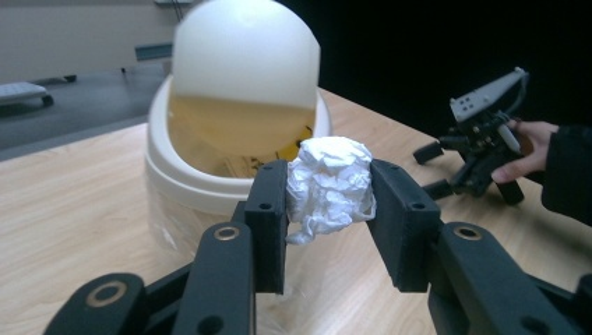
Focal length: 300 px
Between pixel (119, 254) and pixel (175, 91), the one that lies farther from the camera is pixel (119, 254).
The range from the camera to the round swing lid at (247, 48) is 18 centimetres.
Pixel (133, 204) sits 34 centimetres from the camera.
